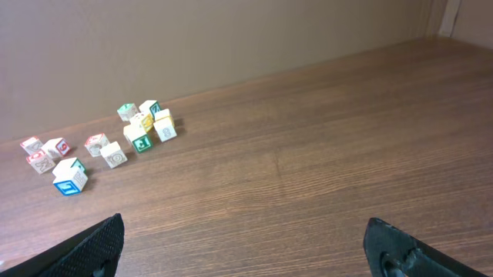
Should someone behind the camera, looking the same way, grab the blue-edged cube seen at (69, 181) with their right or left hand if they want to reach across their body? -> right
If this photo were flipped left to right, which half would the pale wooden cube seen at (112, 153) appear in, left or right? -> right
